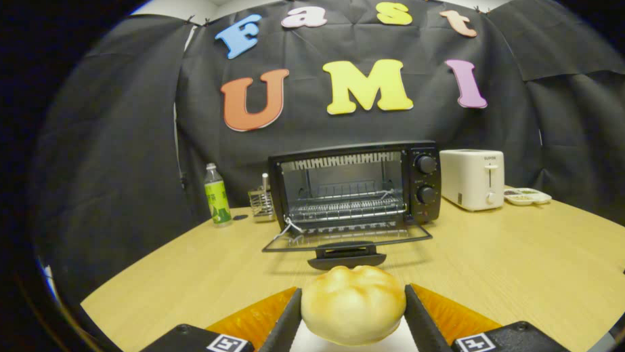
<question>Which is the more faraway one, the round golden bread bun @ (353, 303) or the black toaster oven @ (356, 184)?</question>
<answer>It's the black toaster oven.</answer>
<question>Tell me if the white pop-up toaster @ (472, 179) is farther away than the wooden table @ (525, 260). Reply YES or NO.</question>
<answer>YES</answer>
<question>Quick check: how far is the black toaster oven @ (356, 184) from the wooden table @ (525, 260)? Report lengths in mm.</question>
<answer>Close to 503 mm.</answer>
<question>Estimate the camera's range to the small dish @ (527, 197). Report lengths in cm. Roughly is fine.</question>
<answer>It's roughly 40 cm from the lens.</answer>
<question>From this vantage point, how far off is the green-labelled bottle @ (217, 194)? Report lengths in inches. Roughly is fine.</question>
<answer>I'd estimate 24 in.</answer>
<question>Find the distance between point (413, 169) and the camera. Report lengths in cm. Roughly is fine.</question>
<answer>Around 38 cm.</answer>
